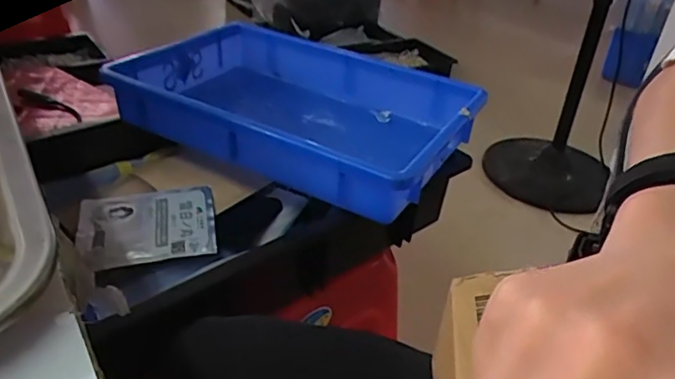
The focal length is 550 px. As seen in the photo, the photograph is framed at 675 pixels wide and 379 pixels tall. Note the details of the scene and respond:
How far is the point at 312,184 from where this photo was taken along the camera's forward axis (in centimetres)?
51.8

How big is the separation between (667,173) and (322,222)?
420mm

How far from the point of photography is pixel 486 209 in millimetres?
1591

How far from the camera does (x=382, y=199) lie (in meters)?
0.48

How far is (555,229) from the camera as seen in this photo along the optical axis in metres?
1.57

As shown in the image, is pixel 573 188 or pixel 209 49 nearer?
pixel 209 49

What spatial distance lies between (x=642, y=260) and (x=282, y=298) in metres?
0.40

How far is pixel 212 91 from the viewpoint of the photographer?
71.1 centimetres

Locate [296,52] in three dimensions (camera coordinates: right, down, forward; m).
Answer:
(-0.052, -0.173, 0.699)

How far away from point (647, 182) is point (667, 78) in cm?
12.6

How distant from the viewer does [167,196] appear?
0.58 meters

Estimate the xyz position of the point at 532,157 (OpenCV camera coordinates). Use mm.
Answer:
(597, -98, 1694)

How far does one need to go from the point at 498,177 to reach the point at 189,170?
47.60 inches

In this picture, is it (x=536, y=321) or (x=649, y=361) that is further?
(x=536, y=321)

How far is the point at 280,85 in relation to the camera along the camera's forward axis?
0.72 metres

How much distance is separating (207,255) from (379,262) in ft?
0.64

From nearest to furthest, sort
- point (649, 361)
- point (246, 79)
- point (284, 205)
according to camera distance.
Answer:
1. point (649, 361)
2. point (284, 205)
3. point (246, 79)

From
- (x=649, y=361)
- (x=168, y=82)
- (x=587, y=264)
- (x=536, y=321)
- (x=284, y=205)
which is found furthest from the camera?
(x=168, y=82)

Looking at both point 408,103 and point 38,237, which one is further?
point 408,103

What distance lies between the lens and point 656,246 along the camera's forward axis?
164 millimetres

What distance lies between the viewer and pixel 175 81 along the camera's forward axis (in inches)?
25.94

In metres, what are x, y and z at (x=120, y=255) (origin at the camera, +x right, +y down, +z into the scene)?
(-0.203, 0.062, 0.518)
